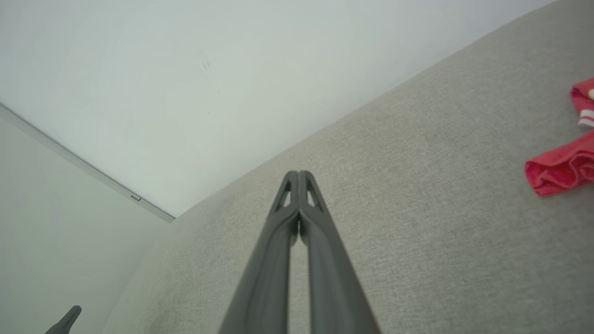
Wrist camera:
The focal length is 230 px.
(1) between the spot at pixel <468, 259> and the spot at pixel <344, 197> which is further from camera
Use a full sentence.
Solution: Between the spot at pixel <468, 259> and the spot at pixel <344, 197>, the greater distance from the camera belongs to the spot at pixel <344, 197>.
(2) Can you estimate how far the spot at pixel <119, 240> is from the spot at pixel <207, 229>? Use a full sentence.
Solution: The actual distance between the spot at pixel <207, 229> and the spot at pixel <119, 240> is close to 59.8 cm.
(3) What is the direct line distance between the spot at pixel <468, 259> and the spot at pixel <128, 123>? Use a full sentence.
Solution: The distance of the spot at pixel <468, 259> from the spot at pixel <128, 123> is about 89.1 cm.
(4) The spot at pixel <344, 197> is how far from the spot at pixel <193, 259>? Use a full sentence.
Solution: A string stretched from the spot at pixel <193, 259> to the spot at pixel <344, 197> would measure 31.1 cm.
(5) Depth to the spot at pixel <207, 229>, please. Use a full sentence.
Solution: The spot at pixel <207, 229> has a depth from the camera of 46.4 cm.
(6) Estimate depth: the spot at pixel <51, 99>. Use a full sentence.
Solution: From the lens, the spot at pixel <51, 99> is about 69.3 cm away.
